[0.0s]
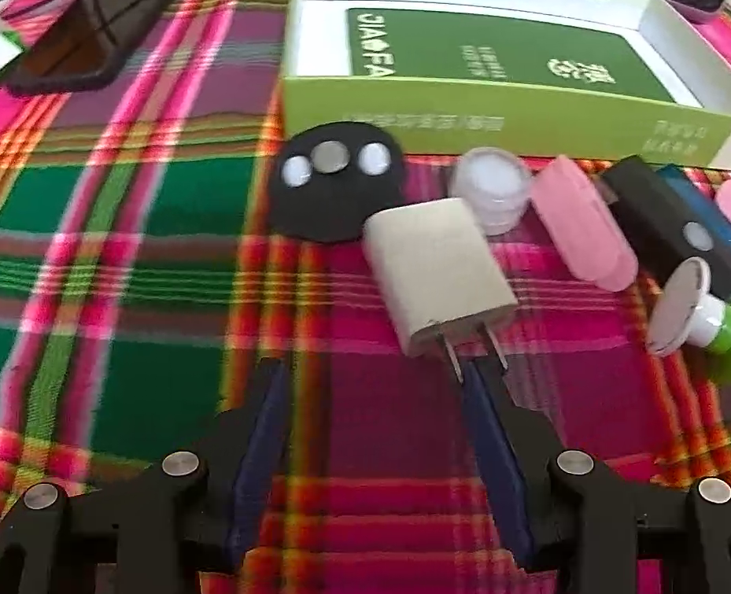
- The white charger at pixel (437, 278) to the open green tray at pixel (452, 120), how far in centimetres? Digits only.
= 6.9
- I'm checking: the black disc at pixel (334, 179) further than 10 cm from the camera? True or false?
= true
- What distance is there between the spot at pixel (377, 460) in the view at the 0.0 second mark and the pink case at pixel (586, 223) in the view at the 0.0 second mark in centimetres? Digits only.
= 9.5
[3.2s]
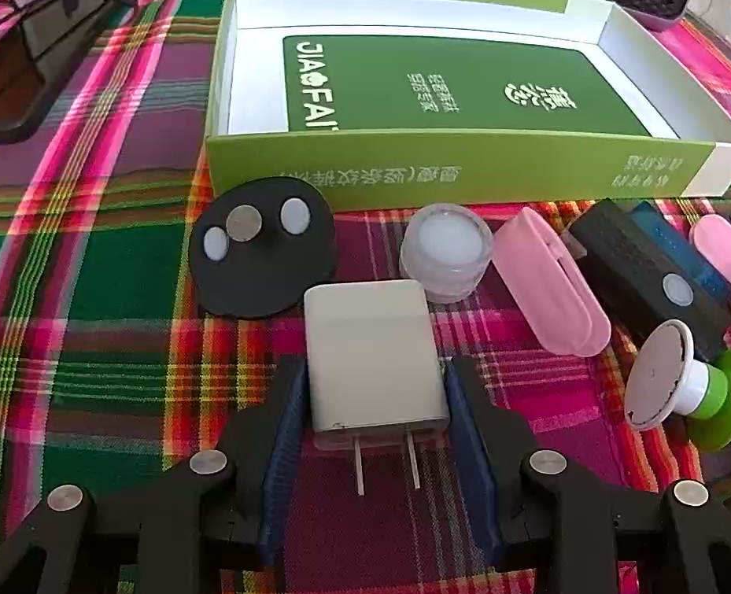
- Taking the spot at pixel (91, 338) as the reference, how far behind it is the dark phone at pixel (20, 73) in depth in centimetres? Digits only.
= 5.9
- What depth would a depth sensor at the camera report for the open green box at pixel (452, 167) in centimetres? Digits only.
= 15.4
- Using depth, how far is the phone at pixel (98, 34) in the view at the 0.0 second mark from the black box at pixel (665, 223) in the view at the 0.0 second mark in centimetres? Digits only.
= 29.3
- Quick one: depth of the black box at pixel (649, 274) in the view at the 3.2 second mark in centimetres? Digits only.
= 13.6
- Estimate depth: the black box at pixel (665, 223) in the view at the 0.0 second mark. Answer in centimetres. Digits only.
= 14.3
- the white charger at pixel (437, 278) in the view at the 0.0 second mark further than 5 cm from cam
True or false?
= true
